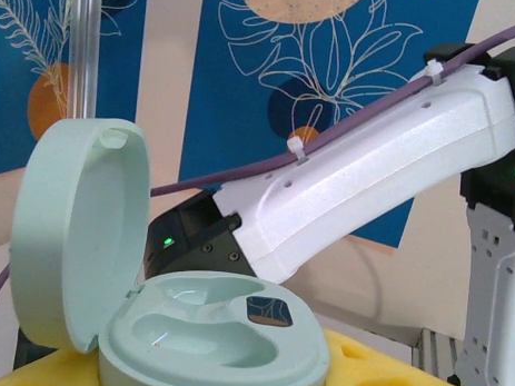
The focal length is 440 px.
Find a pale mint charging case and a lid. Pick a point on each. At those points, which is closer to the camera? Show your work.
Pale mint charging case: at (211, 382), depth: about 6.0 cm
Lid: at (80, 221), depth: about 8.7 cm
Depths: 6.0 < 8.7
Closer: pale mint charging case
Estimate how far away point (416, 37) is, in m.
0.64
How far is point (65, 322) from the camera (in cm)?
6.6
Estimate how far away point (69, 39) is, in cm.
84.4
